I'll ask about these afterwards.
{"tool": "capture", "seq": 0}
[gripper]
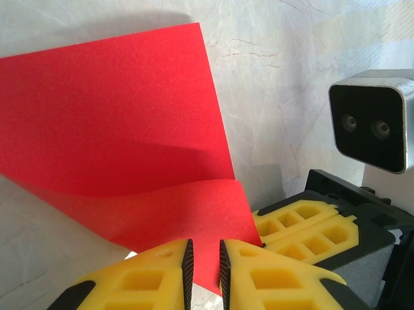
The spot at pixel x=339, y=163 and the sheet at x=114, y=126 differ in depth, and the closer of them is the sheet at x=114, y=126.
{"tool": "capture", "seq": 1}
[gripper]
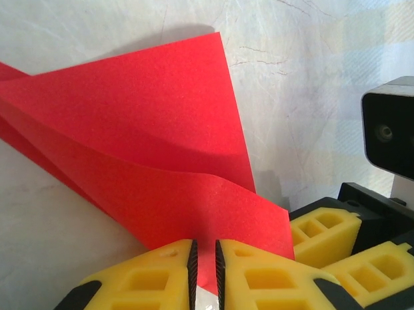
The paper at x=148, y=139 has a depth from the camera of 83 mm.
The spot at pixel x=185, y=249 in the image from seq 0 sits 80 mm from the camera.
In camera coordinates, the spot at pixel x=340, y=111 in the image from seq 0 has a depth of 135 mm.
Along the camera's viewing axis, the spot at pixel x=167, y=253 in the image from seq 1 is 77 mm out.
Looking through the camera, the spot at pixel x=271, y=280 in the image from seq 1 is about 71 mm away.
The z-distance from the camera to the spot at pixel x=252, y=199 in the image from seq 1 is 107 mm.
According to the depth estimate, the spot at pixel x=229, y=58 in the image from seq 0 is 121 mm from the camera.
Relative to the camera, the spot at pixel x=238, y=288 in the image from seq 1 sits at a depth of 59 mm.
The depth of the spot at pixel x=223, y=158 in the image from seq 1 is 110 mm.
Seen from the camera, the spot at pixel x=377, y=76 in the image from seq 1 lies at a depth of 298 mm.
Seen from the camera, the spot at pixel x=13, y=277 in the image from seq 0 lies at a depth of 69 mm.
